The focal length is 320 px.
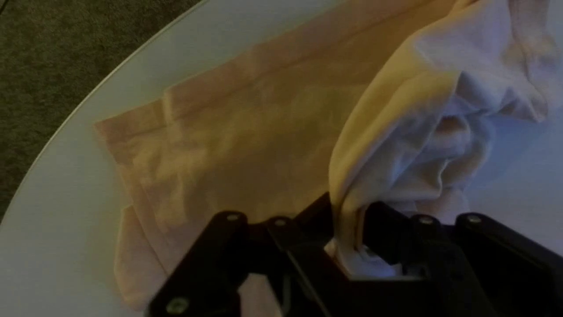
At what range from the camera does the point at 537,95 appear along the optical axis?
0.177 meters

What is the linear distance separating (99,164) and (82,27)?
1.001 m

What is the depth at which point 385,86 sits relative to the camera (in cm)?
15.3

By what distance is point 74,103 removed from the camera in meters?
1.117

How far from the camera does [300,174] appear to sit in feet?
0.767

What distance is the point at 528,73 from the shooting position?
0.576 feet

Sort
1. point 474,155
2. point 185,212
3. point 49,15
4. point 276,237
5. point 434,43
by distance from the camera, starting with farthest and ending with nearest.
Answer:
point 49,15 > point 185,212 > point 474,155 > point 434,43 > point 276,237

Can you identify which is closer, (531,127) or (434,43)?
(434,43)

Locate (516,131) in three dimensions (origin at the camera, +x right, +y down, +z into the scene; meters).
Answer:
(0.142, -0.018, 0.196)

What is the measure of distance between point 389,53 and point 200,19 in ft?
0.409

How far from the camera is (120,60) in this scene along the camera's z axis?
1.040 meters

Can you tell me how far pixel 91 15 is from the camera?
1012 mm

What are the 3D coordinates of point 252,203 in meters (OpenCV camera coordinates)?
(-0.023, 0.033, 0.249)

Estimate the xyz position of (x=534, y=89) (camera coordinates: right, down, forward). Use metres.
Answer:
(0.137, -0.039, 0.176)

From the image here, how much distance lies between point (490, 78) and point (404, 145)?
0.196ft

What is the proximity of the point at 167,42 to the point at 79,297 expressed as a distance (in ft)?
0.898

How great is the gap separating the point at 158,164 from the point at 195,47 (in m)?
0.094

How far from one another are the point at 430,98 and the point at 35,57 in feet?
4.427

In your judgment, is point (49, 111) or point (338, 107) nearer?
point (338, 107)

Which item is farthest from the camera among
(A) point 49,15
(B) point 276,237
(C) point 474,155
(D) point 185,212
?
(A) point 49,15

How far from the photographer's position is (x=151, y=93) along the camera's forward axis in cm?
23.9

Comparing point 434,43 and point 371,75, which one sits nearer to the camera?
point 434,43

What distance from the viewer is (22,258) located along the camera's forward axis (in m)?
0.324
